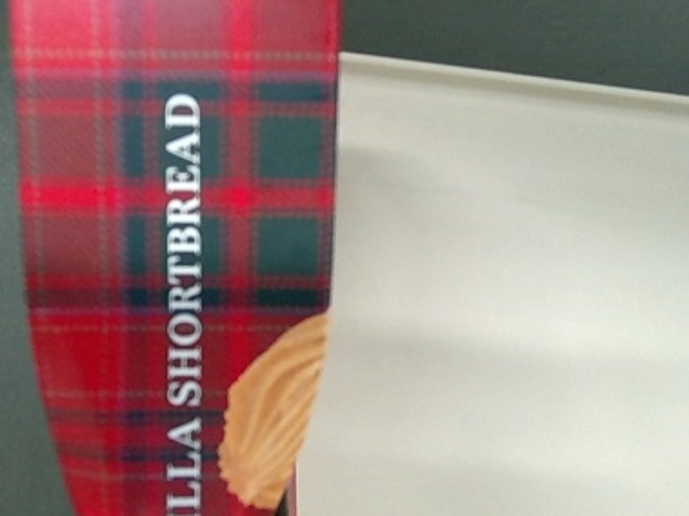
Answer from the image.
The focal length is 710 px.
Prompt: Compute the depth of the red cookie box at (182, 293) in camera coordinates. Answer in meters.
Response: 0.097

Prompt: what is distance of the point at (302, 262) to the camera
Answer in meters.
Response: 0.100

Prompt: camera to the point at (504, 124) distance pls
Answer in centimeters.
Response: 30.3

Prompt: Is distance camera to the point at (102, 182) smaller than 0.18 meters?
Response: yes

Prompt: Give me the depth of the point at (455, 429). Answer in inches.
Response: 11.8

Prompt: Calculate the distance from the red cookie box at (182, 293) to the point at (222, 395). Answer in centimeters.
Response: 1.6

